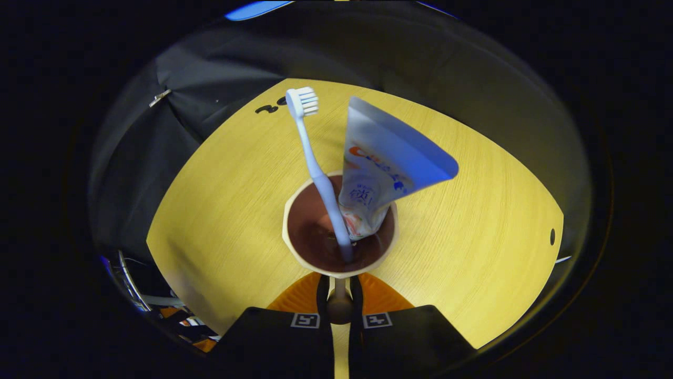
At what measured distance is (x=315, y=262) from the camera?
0.318ft

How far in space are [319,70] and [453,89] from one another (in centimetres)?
35.3

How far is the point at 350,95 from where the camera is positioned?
0.359 metres

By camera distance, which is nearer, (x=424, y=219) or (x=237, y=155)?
(x=424, y=219)

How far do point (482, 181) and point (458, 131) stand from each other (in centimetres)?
13.9

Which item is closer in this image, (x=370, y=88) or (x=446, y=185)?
(x=446, y=185)

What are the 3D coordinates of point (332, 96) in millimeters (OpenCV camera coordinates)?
(-12, -282, 363)

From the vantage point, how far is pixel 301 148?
0.292 m

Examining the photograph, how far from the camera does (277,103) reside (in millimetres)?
375

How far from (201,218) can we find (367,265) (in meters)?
0.327

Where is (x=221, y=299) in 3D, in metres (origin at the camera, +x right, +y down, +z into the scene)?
(-0.202, 0.208, 0.183)

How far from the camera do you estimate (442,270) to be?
0.180 meters

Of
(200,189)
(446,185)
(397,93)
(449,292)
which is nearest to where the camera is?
(449,292)

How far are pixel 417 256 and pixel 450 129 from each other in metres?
0.303

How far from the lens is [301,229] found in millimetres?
112

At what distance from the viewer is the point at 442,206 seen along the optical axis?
0.220 metres

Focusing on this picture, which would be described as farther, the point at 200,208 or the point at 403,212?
the point at 200,208

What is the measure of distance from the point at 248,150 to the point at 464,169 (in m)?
0.421

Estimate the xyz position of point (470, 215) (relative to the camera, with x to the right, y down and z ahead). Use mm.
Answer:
(213, 38, 206)

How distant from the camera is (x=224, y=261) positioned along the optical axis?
21.4cm

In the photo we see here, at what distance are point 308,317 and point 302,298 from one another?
25 mm

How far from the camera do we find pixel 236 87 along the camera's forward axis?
425 millimetres

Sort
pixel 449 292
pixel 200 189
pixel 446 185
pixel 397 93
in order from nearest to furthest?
pixel 449 292 < pixel 446 185 < pixel 200 189 < pixel 397 93
